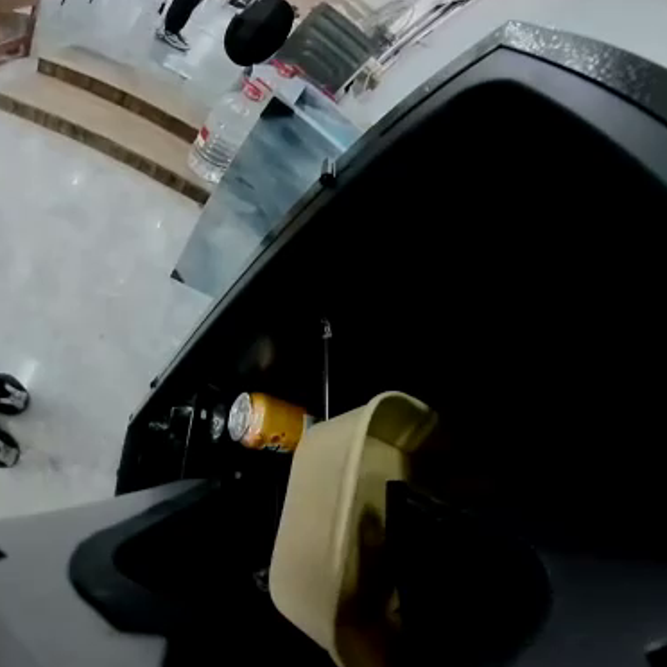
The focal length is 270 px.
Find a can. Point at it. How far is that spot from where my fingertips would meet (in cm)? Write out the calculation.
Where the fingertips would meet: at (289, 484), depth ≈ 10.7 cm
Can: at (268, 425), depth ≈ 28.0 cm
Ahead = object depth − fingertip depth = 28.0 − 10.7 = 17.3 cm
Right of the fingertips ≈ -3.3 cm
Down from the fingertips ≈ 2.0 cm
Straight-line distance = √(ahead² + right² + down²) = √(17.3² + (-3.3)² + 2.0²) = 17.7 cm
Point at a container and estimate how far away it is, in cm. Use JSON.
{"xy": [345, 459], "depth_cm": 9.0}
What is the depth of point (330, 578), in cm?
6.9
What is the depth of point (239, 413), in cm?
29.6
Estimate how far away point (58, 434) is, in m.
0.624
